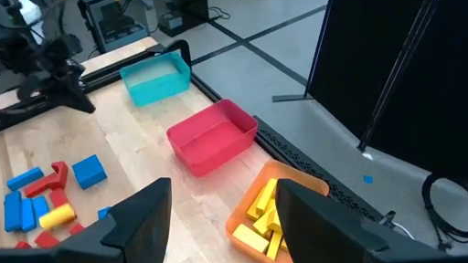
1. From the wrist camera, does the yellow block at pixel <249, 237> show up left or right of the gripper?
It's right for the yellow block at pixel <249, 237>.
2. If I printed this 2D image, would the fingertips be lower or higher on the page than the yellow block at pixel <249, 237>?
In the 2D image, the fingertips appear higher than the yellow block at pixel <249, 237>.
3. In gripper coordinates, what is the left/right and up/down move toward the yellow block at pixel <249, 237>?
To center the yellow block at pixel <249, 237> on the tool axis, the gripper moves 7.8 cm right and 29.4 cm down.
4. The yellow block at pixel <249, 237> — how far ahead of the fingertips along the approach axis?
The yellow block at pixel <249, 237> is 33.2 cm ahead.
